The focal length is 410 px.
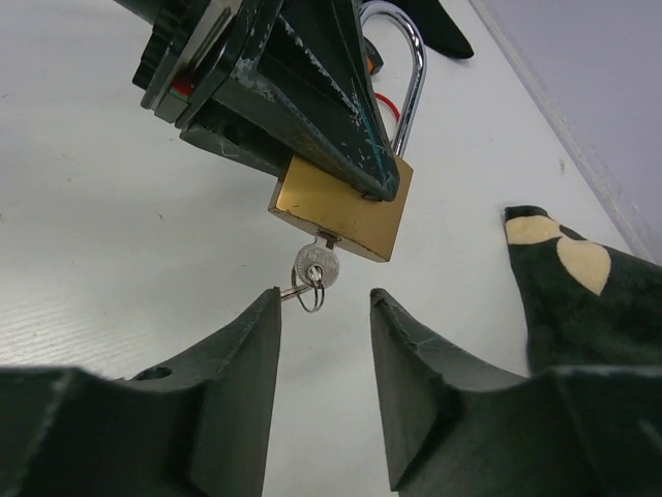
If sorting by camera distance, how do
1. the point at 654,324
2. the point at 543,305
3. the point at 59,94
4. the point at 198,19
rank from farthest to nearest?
the point at 543,305 → the point at 654,324 → the point at 59,94 → the point at 198,19

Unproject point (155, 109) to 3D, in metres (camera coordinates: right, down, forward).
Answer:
(-0.062, -0.049, 0.141)

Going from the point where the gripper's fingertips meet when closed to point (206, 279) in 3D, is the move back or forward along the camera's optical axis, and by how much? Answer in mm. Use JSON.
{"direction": "forward", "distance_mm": 130}

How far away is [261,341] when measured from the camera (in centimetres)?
9.9

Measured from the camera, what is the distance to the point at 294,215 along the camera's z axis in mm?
148

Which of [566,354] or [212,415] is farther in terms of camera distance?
[566,354]

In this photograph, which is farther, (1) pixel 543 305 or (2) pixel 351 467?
(1) pixel 543 305

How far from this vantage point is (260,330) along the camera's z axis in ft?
0.33

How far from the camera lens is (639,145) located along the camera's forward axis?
1.653ft

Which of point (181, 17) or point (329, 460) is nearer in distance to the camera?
point (181, 17)

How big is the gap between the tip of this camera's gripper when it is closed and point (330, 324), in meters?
0.16

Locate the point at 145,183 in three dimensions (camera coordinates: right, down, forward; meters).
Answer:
(-0.133, -0.047, 0.288)

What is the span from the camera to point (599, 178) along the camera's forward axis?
1.799 feet

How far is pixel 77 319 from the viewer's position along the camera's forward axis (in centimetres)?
23.7

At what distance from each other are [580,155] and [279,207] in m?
0.57

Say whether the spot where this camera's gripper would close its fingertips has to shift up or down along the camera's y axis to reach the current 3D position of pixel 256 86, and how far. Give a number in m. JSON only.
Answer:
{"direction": "up", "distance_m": 0.063}

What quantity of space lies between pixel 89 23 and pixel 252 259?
236 mm

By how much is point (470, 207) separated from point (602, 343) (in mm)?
174

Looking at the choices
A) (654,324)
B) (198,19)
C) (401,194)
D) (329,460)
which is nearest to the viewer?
(198,19)

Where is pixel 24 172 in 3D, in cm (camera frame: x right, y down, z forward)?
(-19.8, -5.0, 25.7)

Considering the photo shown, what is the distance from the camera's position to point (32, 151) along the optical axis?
265 millimetres

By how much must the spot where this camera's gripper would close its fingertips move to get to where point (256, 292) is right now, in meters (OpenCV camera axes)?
(-0.052, 0.014, 0.141)

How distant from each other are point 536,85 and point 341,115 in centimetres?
56.3

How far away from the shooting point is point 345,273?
32.9 centimetres

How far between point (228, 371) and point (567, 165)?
606 mm

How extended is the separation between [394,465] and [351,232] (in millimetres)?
85

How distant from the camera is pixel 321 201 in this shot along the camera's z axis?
0.500 feet
